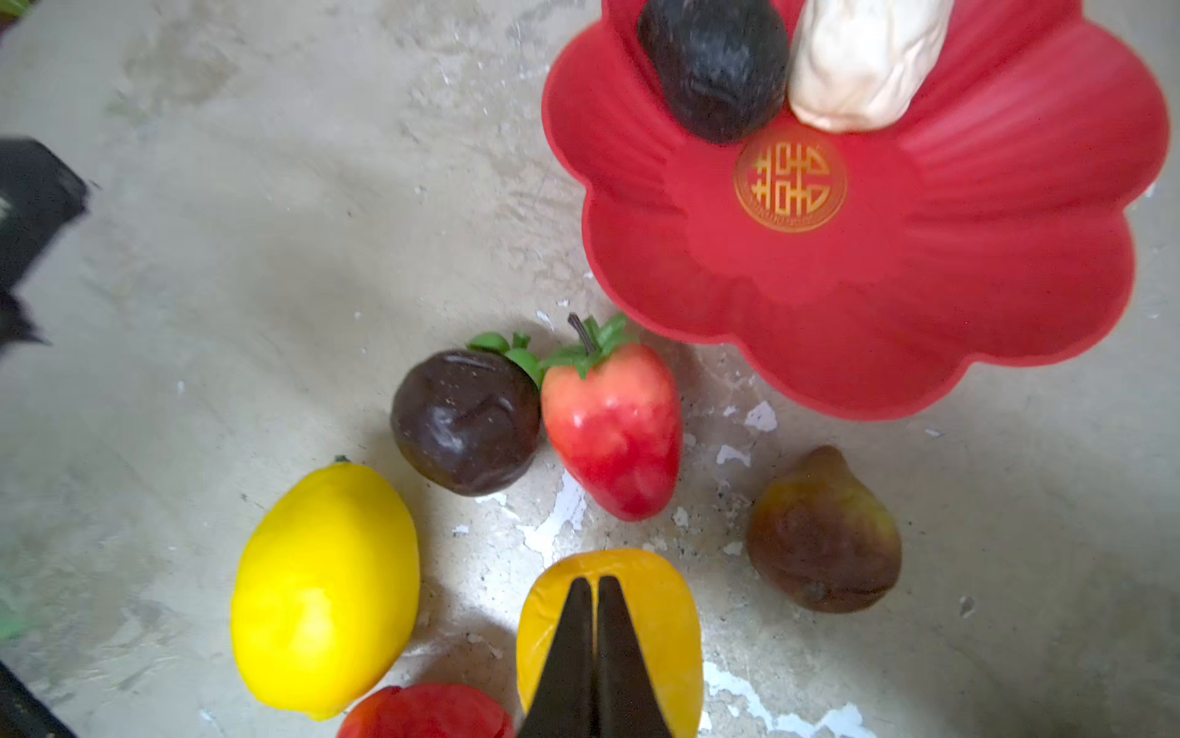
Identify the direction, left or right, in which the lemon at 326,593 must move to be horizontally centred in the picture.
right

Does the brownish fruit at 821,539 have a width smaller than 110 mm? Write 1 for yes and 0 for no.
1

Compared with the lemon, which side is the brownish fruit at 821,539 on in the image, left or right?
right

